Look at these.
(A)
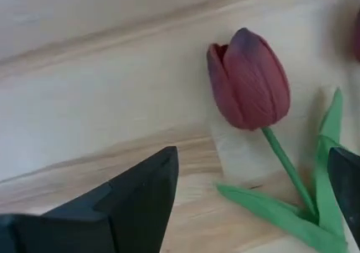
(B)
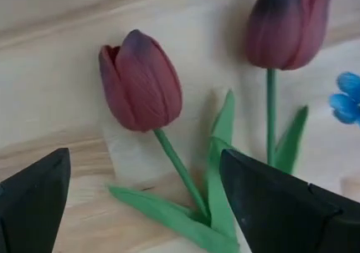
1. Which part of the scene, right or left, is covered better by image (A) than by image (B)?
Left.
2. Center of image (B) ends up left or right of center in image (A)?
Right.
